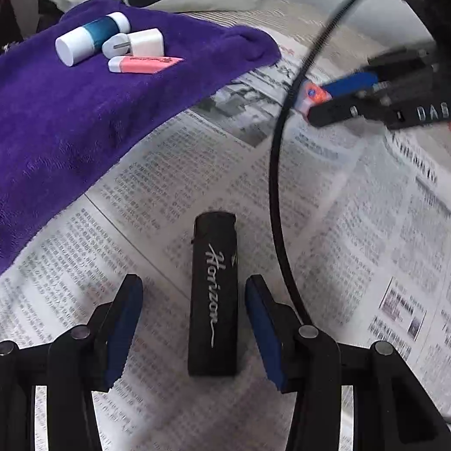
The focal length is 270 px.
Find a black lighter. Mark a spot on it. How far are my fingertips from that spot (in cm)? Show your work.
Where the fingertips would meet: at (193, 283), depth ≈ 13.1 cm
Black lighter: at (213, 294), depth ≈ 11.0 cm
Forward = object depth - fingertip depth = 11.0 - 13.1 = -2.1 cm
Right of the fingertips ≈ 0.9 cm
Down from the fingertips ≈ 0.0 cm
Total distance = sqrt(forward^2 + right^2 + down^2) = sqrt((-2.1)^2 + 0.9^2 + 0.0^2) = 2.3 cm
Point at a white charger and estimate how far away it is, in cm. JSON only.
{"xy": [140, 42], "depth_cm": 19.3}
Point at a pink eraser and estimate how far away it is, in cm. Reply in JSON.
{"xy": [144, 63], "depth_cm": 19.5}
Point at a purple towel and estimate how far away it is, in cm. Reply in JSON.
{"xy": [59, 121], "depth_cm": 17.7}
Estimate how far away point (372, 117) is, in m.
0.130
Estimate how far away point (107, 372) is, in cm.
6.4
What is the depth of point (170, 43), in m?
0.228
